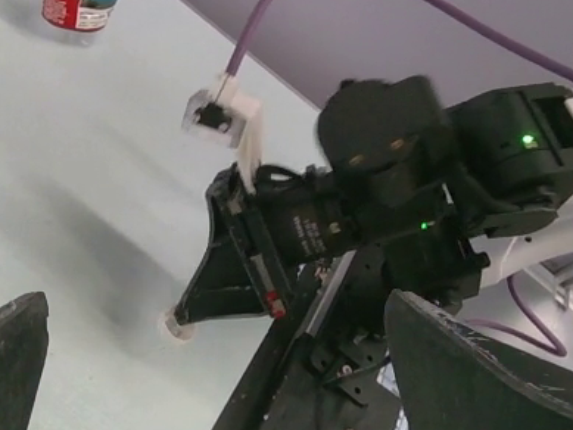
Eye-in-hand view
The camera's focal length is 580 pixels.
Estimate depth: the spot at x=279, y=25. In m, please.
0.790 m
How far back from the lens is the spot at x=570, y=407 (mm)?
81 mm
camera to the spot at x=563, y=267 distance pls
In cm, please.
83.3 cm
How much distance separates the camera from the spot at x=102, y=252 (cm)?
47.9 cm
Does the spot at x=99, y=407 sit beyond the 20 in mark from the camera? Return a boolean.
false
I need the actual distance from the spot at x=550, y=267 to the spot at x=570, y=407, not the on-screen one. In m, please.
0.824 m
